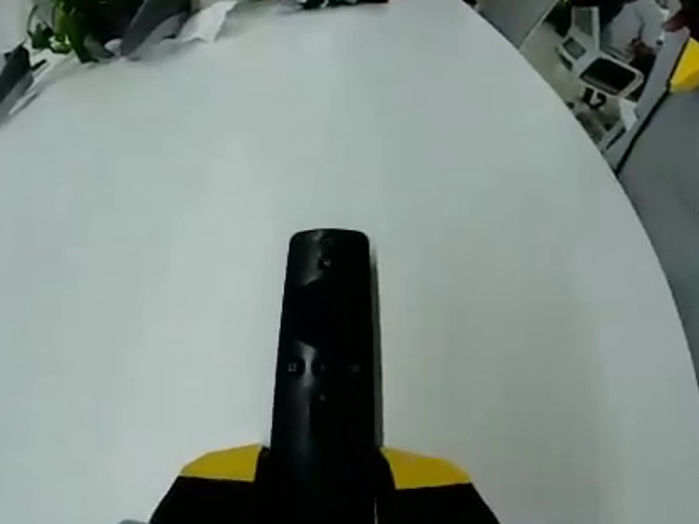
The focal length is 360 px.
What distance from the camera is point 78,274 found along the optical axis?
0.158 m

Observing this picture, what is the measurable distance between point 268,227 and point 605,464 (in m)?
0.209

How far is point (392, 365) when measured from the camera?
142 millimetres

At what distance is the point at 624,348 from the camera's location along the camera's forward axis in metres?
0.148

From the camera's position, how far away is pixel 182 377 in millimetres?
133

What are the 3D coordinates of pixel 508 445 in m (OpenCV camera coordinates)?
(0.067, 0.075, 0.122)

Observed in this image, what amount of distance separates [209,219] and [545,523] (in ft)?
0.730

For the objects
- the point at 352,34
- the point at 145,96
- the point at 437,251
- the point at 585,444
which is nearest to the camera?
the point at 585,444

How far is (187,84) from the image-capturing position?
0.281 meters

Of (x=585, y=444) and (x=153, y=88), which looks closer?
(x=585, y=444)

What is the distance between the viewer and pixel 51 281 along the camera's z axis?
6.06 inches

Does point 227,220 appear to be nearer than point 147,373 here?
No

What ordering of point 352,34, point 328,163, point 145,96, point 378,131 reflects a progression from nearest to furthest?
point 328,163 < point 378,131 < point 145,96 < point 352,34

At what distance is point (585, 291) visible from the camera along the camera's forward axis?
0.168m

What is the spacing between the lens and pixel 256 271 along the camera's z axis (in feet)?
0.542

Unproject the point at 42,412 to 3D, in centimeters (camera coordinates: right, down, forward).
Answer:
(-14.8, 7.2, 11.2)

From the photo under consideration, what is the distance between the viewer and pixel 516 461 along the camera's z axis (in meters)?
0.118

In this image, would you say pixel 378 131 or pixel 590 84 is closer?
pixel 378 131

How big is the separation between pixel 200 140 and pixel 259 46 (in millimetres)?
189

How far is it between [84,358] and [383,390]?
0.463 feet

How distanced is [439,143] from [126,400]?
23.9cm

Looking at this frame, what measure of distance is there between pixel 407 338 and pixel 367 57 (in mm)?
292

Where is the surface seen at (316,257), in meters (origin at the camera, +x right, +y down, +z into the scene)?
(-0.013, -0.002, 0.140)
